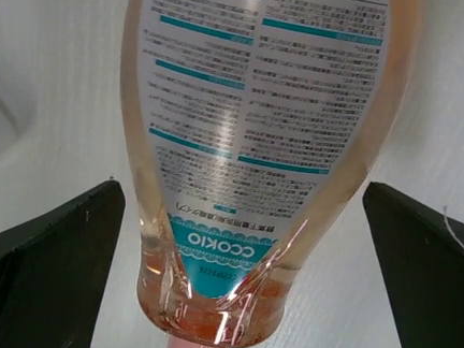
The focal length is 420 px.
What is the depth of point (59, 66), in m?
0.174
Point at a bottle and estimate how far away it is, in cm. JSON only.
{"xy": [273, 16], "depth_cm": 10.4}
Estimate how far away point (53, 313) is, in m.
0.096
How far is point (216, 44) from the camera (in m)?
0.110
